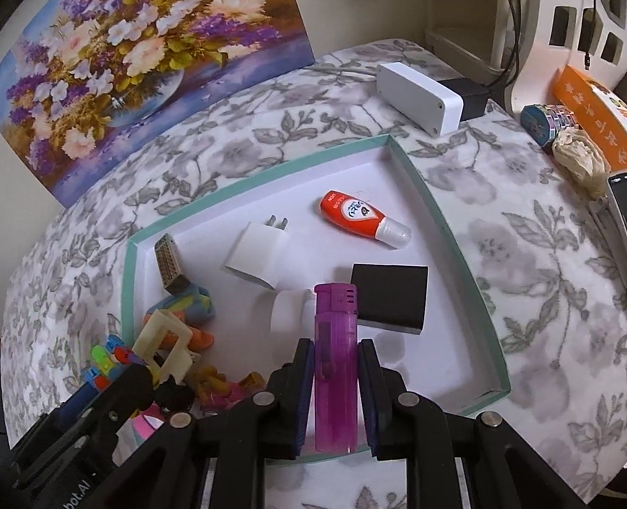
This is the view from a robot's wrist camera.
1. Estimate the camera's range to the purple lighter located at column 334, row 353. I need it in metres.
Somewhere near 0.112 metres.
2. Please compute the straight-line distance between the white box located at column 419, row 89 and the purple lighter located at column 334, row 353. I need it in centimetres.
The distance is about 25.8 centimetres.
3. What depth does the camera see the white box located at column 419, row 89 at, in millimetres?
Maybe 227 millimetres.
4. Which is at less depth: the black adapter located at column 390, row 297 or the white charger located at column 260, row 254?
That would be the black adapter.
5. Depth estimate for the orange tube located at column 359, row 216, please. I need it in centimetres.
Somewhere near 20.3 centimetres.
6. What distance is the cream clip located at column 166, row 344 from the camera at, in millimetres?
186 millimetres, roughly.
